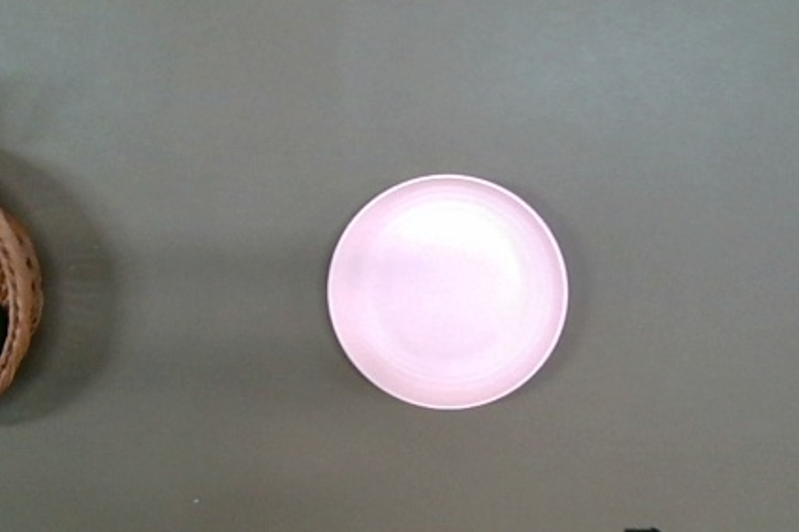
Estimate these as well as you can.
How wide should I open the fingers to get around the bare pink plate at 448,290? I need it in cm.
20.1 centimeters.
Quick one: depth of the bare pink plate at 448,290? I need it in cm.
61.7 centimeters.
